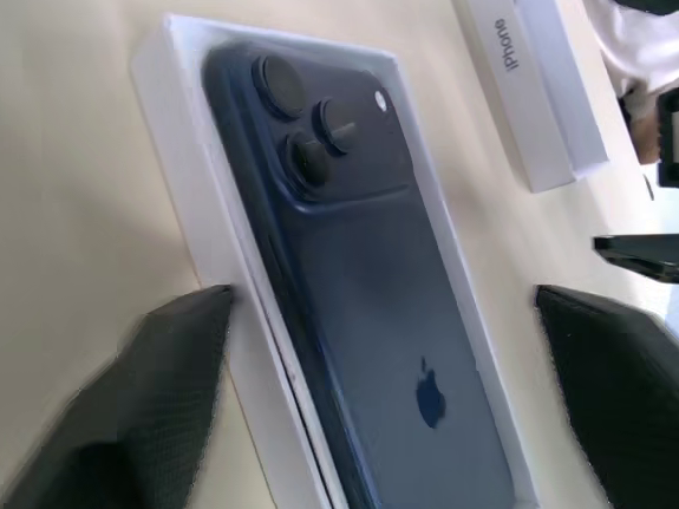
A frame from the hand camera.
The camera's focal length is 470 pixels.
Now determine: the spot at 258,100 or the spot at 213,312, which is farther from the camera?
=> the spot at 258,100
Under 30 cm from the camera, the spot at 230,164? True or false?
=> true
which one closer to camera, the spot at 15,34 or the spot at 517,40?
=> the spot at 15,34
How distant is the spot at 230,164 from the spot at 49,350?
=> approximately 5.4 cm
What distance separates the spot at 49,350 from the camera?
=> approximately 9.1 cm
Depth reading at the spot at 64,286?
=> approximately 9.5 cm
